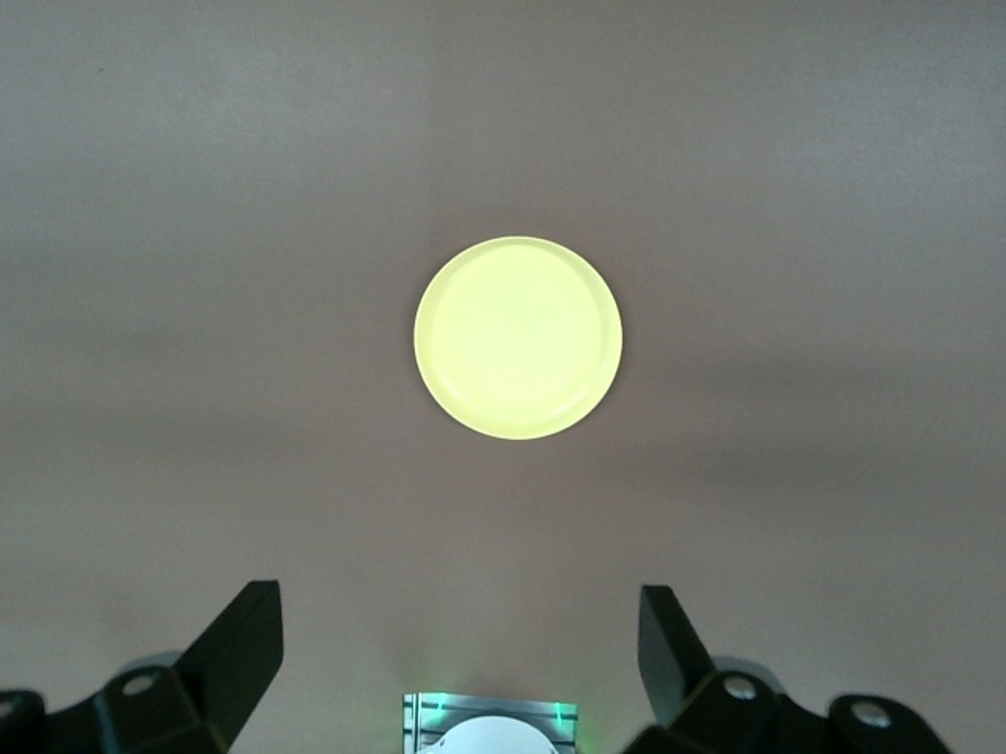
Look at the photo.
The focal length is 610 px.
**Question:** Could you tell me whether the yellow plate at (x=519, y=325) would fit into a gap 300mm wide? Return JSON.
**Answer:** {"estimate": true}

